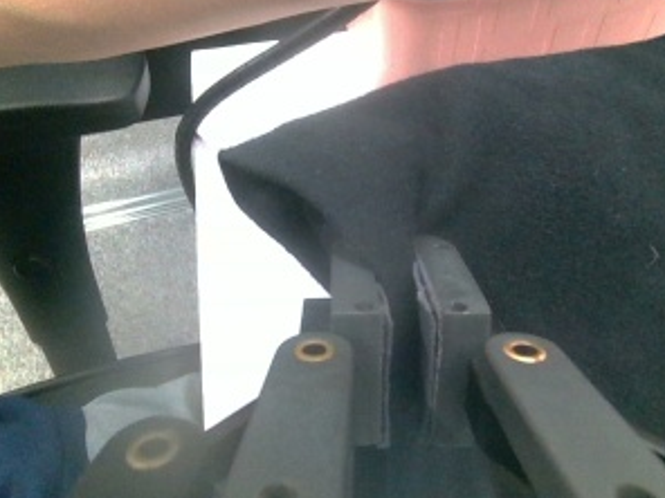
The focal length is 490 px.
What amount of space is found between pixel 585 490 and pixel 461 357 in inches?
1.23

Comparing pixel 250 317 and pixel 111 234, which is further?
pixel 111 234

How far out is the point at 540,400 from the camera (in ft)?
0.20

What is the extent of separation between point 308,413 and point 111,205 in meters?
1.41

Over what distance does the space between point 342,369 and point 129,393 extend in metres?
0.32

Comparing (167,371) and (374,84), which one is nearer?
(374,84)

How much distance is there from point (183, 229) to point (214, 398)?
1.11 metres

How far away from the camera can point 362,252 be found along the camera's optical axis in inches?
3.73

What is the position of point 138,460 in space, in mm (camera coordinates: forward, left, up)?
(56, 22, -24)

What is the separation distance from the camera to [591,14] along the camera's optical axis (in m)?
0.28

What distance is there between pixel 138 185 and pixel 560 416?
1.45m

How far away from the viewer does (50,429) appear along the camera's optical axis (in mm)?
262

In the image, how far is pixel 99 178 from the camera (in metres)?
1.41

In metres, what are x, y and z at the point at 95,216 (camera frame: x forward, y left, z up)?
(1.299, 0.625, 0.086)

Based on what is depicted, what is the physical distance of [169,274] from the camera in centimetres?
115.5

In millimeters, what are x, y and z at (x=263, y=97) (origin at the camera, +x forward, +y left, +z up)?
(340, 48, 106)

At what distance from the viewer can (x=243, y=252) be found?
0.809 feet

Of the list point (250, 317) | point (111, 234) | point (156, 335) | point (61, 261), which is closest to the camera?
point (250, 317)

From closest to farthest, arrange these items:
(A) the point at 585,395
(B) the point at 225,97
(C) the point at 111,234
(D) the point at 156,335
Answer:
(A) the point at 585,395 < (B) the point at 225,97 < (D) the point at 156,335 < (C) the point at 111,234

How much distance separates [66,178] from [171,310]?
802mm

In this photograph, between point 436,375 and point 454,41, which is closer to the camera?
point 436,375

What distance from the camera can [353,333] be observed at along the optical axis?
0.08 metres

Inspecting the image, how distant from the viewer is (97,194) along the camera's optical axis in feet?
4.46
